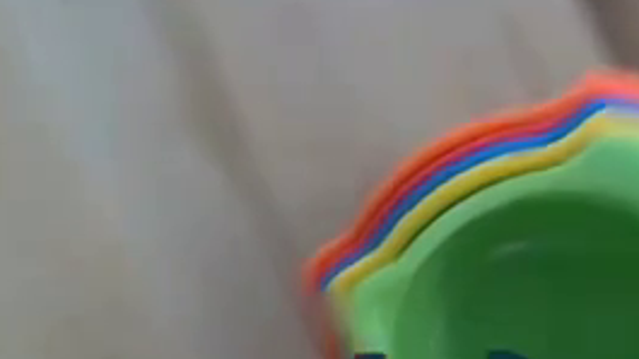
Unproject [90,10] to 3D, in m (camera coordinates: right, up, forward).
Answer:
(-0.060, 0.044, 0.215)

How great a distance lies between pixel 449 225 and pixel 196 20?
0.109 meters

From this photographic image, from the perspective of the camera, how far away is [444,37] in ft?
0.654

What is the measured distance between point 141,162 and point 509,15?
0.102m

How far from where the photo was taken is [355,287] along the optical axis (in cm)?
13.1

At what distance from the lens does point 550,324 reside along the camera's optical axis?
0.141 metres

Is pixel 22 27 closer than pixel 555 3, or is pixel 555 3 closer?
pixel 555 3

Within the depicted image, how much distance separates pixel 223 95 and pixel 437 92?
0.182 ft

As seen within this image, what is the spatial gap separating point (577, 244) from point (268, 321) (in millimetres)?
91

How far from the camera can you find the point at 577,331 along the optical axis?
5.52 inches

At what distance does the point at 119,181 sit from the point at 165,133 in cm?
1.8

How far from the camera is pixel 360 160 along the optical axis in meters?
0.200

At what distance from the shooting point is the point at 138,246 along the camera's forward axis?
208 mm

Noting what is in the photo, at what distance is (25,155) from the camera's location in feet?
0.704

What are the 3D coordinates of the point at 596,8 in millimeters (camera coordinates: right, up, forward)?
(69, 42, 194)

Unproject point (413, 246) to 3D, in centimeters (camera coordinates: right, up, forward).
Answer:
(1.6, -1.1, 13.0)

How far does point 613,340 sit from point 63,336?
5.56 inches

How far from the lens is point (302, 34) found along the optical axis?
205 mm

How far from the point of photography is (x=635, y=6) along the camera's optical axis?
19.2 cm
